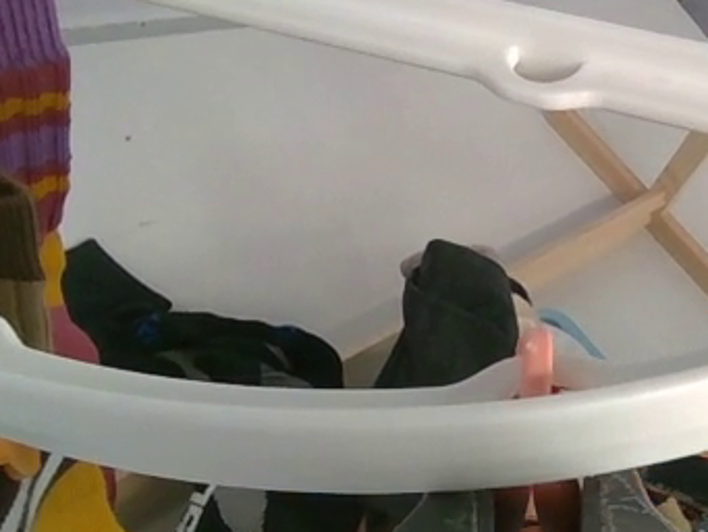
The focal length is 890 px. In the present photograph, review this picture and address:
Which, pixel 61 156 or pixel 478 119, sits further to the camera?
pixel 478 119

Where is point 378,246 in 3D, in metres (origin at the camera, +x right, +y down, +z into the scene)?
(0.022, -0.015, 0.712)

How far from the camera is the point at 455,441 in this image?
0.340ft

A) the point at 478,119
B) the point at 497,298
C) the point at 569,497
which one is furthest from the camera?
the point at 478,119

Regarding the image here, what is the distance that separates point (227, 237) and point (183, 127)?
0.351 feet

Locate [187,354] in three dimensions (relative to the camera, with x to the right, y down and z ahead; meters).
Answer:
(-0.091, 0.052, 0.541)

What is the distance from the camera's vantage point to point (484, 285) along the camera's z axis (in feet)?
1.445

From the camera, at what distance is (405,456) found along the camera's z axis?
10.7 cm

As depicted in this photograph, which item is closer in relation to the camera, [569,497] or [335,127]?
[569,497]

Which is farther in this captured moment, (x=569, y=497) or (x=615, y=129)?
(x=615, y=129)

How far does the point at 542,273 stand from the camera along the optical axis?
70.6 cm

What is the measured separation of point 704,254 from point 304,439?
710mm

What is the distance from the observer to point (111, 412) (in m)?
0.121

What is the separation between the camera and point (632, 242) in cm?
76.6

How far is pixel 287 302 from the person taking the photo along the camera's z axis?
665 millimetres

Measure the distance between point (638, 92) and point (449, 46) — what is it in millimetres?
31

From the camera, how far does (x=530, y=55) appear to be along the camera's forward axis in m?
0.141

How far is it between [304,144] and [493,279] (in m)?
0.347

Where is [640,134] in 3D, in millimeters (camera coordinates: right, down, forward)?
(280, -131, 852)

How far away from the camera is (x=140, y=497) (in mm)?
490

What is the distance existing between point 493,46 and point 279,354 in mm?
411

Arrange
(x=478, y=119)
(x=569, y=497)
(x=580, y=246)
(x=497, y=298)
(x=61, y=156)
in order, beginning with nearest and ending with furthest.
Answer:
(x=569, y=497), (x=61, y=156), (x=497, y=298), (x=580, y=246), (x=478, y=119)

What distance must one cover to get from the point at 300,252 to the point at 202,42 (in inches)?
8.68
